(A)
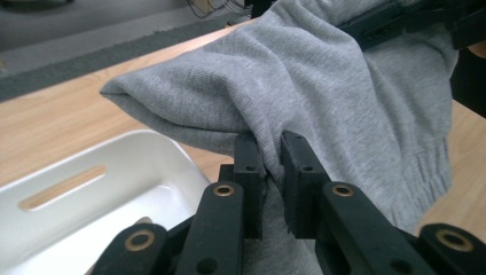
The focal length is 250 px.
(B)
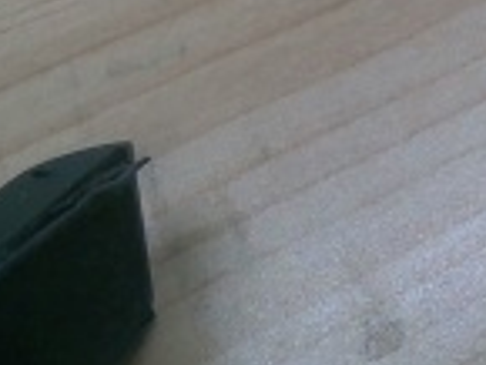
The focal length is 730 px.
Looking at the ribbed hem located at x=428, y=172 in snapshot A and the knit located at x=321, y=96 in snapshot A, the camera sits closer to the knit.
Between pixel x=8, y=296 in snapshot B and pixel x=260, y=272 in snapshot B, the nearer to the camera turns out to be pixel x=8, y=296 in snapshot B.
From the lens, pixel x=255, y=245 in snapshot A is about 9.0 cm away.
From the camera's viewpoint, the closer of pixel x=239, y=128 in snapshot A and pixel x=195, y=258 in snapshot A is pixel x=195, y=258 in snapshot A.
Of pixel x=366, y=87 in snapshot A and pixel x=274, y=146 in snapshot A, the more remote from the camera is pixel x=366, y=87 in snapshot A.
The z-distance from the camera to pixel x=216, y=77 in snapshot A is 9.8 cm.
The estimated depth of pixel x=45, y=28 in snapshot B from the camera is 12.7 cm.
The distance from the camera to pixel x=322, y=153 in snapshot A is 13.0 cm.
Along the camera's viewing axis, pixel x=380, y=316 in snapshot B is 9.8 cm out.
